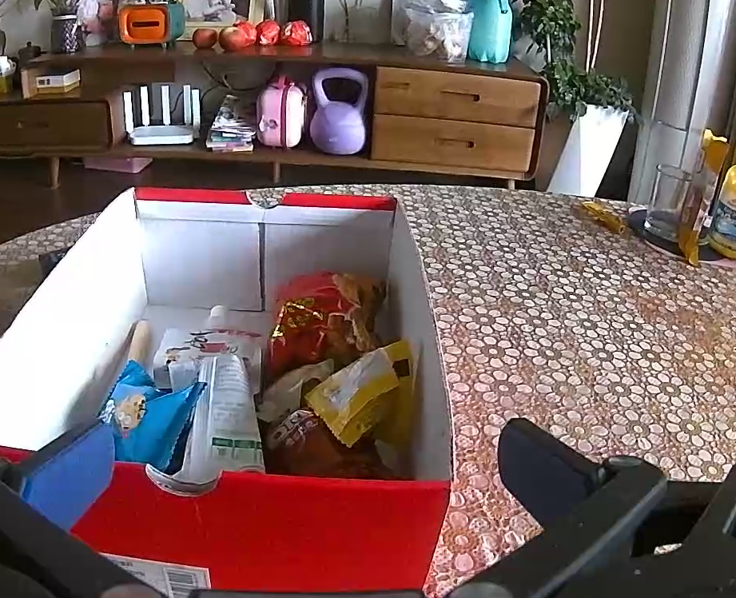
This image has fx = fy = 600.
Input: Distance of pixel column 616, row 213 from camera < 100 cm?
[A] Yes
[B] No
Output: A
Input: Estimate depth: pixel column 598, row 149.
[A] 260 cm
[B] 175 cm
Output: B
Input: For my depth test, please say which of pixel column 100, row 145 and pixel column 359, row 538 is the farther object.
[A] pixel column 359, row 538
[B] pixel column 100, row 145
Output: B
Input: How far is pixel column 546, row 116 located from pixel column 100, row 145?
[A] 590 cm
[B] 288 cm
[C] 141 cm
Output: C
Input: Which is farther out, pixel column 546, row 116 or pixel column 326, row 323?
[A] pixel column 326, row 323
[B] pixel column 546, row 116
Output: B
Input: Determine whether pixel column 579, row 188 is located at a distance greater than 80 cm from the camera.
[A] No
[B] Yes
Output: B
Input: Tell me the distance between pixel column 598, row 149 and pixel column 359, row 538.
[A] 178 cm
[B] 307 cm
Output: A
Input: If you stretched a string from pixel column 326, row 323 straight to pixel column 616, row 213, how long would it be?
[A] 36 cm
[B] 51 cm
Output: B
